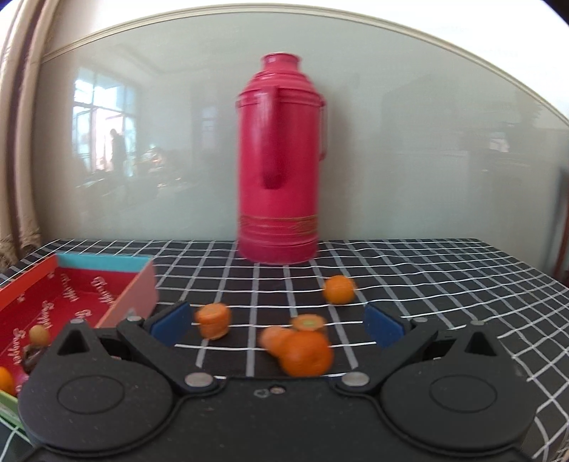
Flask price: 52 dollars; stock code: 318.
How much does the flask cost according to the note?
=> 52 dollars
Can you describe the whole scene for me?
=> Your black gripper, with blue pads on its fingers, reaches over a table covered in a dark cloth with a white grid pattern. Orange and brownish round fruits are scattered on the table, a reddish container with more items in it sits on the left, and a tall red flask stands at the back. Behind the table is a glossy pale panel reflecting a bright window.
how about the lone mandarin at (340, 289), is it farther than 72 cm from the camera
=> No
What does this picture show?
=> It shows a table with a black and white checked covering, holding a tall red flask, several orange and brownish fruits and a reddish container, with your gripper's fingers in the foreground.
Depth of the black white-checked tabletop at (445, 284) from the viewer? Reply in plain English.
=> The scene depth at the black white-checked tabletop at (445, 284) is 35.3 cm.
